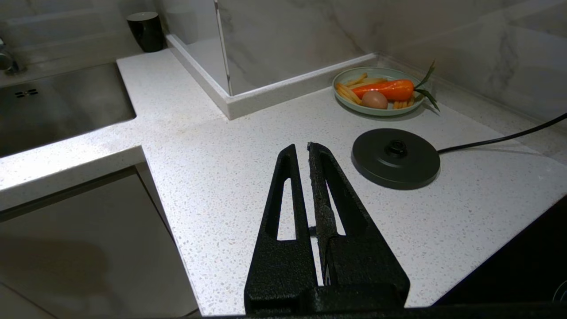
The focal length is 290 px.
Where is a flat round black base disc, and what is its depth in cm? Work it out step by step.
Pixel: (395, 158)
Edge pixels: (351, 151), (440, 166)
Apparent span = √((440 − 351)² + (166 − 151)²) = 90 px
Real span ≈ 13.6 cm
Depth = focal length × real span / apparent span = 290 × 13.6 / 90 = 43.8 cm
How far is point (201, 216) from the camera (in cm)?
40.5
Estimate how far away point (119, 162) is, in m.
0.531
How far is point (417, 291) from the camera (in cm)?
31.6
